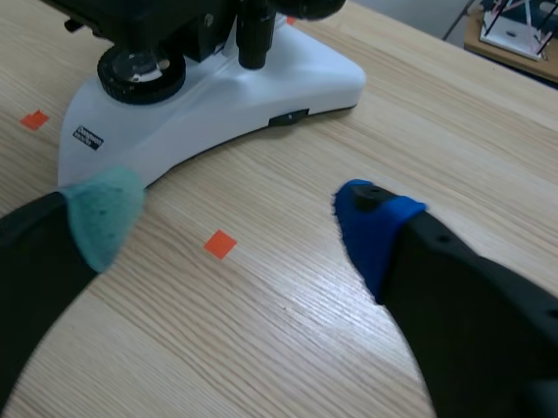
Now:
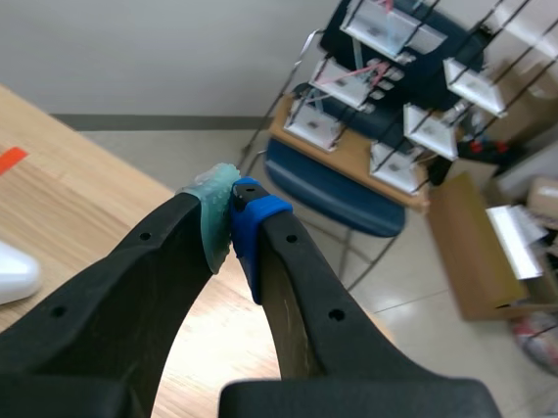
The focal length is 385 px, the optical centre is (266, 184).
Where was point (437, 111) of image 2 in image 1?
out of view
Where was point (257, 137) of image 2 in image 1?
hidden
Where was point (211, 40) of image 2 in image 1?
out of view
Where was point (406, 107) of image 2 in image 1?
out of view
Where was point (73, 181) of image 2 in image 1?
[351, 31]
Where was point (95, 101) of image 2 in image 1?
hidden
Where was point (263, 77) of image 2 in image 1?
[434, 6]
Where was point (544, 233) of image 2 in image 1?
out of view
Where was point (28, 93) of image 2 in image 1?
hidden
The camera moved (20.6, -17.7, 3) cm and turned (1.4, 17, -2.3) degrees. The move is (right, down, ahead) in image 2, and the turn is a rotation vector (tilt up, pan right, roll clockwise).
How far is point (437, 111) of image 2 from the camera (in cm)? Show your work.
Match in image 1: out of view, so can't triangulate
Depth by eye ≈ 113.5 cm
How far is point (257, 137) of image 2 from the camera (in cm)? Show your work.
Match in image 1: hidden, so can't triangulate
Depth by eye ≈ 168.0 cm
